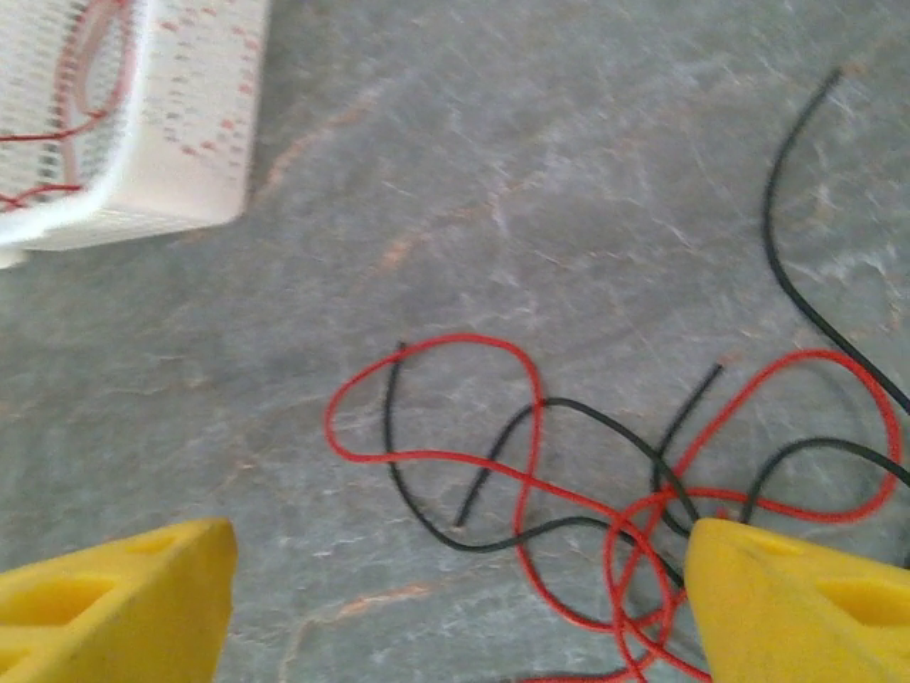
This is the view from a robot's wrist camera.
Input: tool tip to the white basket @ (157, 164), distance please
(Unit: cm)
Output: Something like 26cm.
